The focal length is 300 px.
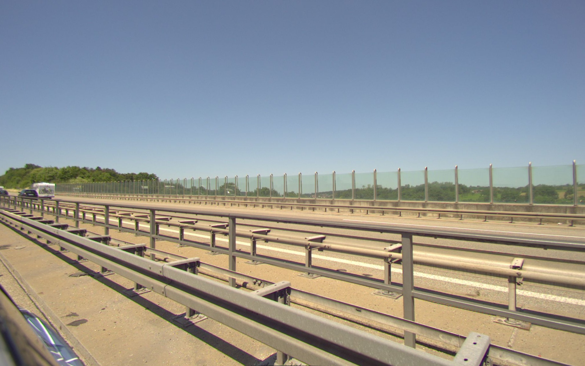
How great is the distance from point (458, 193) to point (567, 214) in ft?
18.5

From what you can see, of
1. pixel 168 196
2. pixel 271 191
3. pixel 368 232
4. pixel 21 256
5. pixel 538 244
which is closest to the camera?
pixel 21 256

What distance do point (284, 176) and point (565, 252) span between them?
79.8 feet

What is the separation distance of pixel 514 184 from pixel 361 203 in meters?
10.3

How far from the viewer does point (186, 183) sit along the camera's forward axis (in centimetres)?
4472

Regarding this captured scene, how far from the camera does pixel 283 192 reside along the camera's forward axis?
102 feet

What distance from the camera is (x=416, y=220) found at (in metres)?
20.7

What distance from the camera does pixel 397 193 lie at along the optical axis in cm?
2361

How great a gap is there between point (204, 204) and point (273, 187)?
42.1 feet

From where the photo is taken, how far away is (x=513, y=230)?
15.1 metres

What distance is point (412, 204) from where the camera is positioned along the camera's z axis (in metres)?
22.6

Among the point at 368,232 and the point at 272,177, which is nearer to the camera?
the point at 368,232

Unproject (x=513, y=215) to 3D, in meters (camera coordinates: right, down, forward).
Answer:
(13.10, 1.91, 17.63)

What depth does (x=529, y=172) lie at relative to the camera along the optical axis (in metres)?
18.2

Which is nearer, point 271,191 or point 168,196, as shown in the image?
point 271,191

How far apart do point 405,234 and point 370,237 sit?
2.08 metres

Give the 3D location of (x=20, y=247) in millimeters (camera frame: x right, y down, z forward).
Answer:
(-6498, 1553, 7391)

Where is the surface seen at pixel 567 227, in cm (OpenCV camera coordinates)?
(1457, 233, 1586)

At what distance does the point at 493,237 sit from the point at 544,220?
29.1 feet

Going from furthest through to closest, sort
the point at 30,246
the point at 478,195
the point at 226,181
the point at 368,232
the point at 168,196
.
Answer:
the point at 168,196
the point at 226,181
the point at 478,195
the point at 368,232
the point at 30,246

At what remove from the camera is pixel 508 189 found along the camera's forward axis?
18.9 meters

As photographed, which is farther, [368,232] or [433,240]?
[368,232]

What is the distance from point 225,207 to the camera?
36.1 meters
